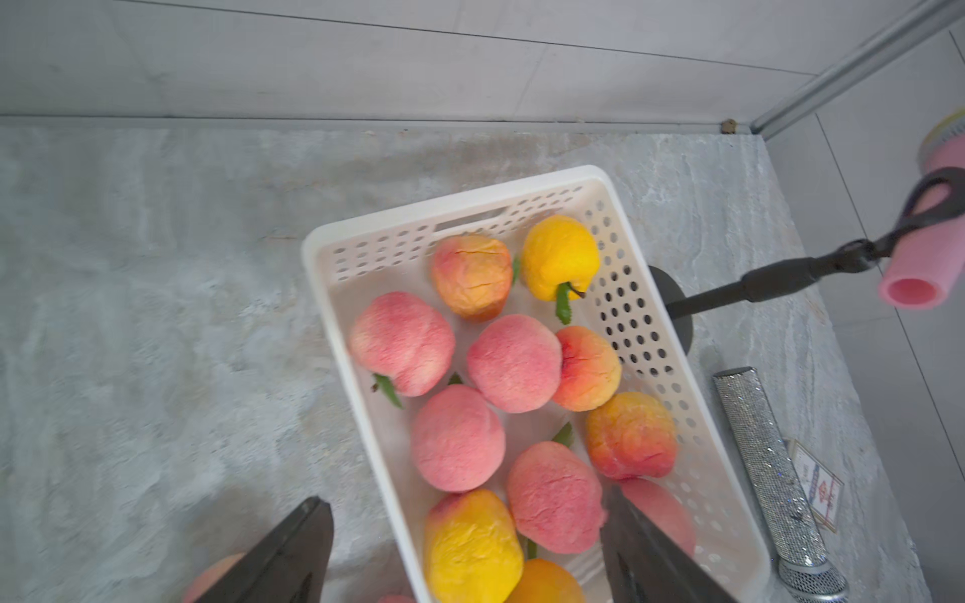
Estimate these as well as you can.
Question: Suppose the image is mirrored top-to-bottom; is the orange-pink peach at (631, 434) then positioned higher in it than the wrinkled pink peach at (400, 337)?
Answer: yes

Question: Would pulling the wrinkled pink peach at (400, 337) toward the orange-pink peach at (631, 434) mean dragging it to the left in the image?
Answer: no

Question: If the wrinkled pink peach at (400, 337) were shoved straight away from the orange-pink peach at (631, 434), which way would it slide in the camera's view, right or left?
Answer: left

